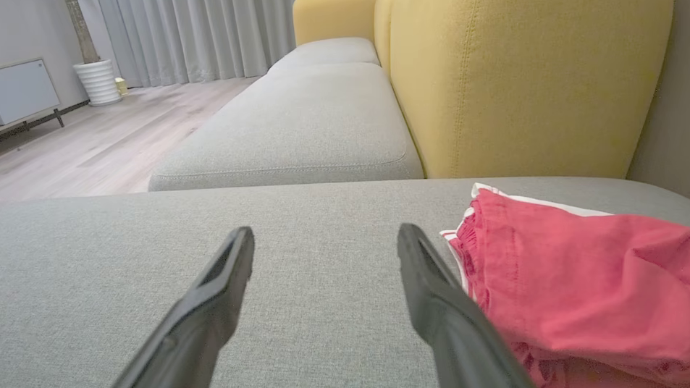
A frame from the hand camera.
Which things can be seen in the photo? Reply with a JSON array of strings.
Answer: ["gripper fingers", "grey sofa seat", "yellow sofa back", "folded pinkish-red cloth", "grey curtains", "white plant pot", "plant trunk", "white panel on legs", "light wood-look floor"]
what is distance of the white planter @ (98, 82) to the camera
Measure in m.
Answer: 3.07 m
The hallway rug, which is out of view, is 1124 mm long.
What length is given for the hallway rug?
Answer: The hallway rug's length is given as 1124 mm.
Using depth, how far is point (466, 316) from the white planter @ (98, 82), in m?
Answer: 3.88 m
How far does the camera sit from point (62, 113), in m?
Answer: 2.93 m
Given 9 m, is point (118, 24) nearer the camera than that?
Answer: yep
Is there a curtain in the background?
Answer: Yes, a grey curtain hangs in the background.
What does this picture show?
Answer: A gripper is held over a grey sofa seat with folded cloth on it, in a room with a potted plant and curtains.
